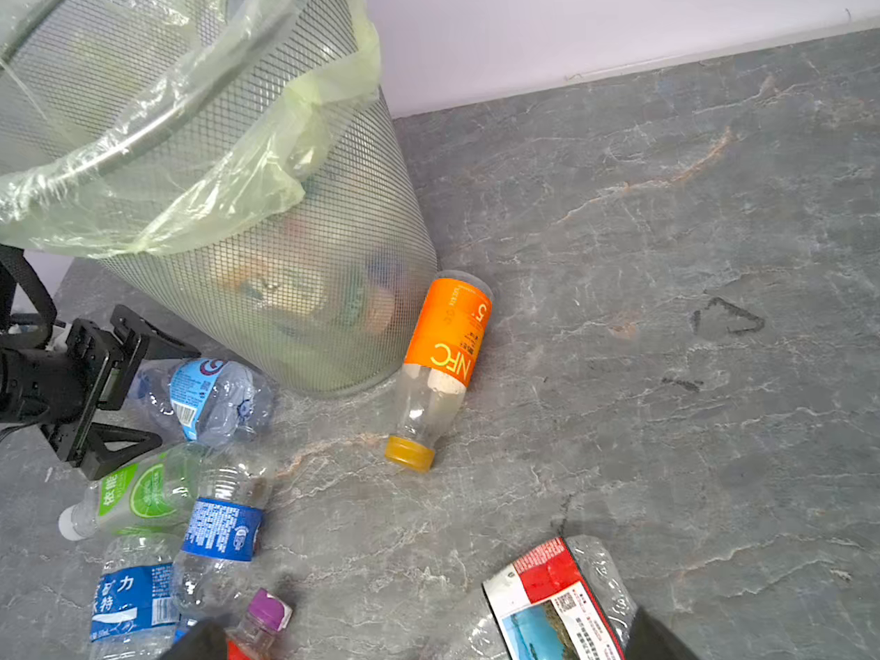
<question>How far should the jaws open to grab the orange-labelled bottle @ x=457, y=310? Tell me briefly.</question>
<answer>Around 54 mm, I'd say.</answer>
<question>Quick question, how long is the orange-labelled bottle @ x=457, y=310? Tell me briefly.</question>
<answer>around 157 mm</answer>
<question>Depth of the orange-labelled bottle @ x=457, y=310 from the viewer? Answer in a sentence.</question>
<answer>That's 389 mm.</answer>
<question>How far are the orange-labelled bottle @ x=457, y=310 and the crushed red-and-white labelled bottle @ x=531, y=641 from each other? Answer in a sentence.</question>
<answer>My estimate is 230 mm.</answer>
